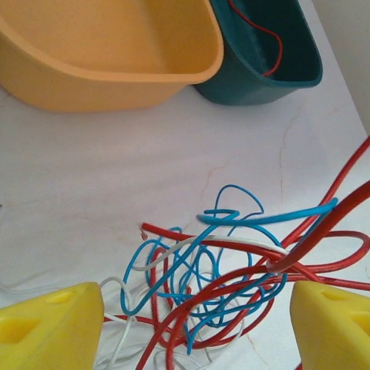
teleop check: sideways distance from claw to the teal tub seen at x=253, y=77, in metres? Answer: Roughly 0.049 metres to the right for the teal tub seen at x=253, y=77.
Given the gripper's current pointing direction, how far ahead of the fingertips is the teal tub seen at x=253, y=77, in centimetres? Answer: Still 19.6 centimetres.
